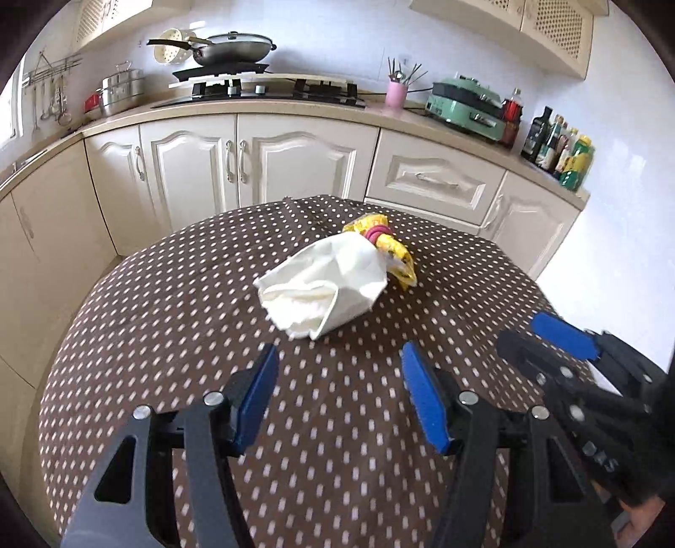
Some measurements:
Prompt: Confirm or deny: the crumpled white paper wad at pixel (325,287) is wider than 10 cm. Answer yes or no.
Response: No.

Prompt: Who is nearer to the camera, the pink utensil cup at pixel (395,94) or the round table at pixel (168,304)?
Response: The round table.

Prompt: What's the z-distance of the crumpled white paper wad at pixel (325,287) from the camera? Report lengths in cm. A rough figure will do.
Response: 16 cm.

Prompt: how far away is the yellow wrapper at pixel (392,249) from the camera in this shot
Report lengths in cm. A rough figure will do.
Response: 22 cm.

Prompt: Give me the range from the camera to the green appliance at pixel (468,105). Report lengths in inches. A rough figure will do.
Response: 23 in.

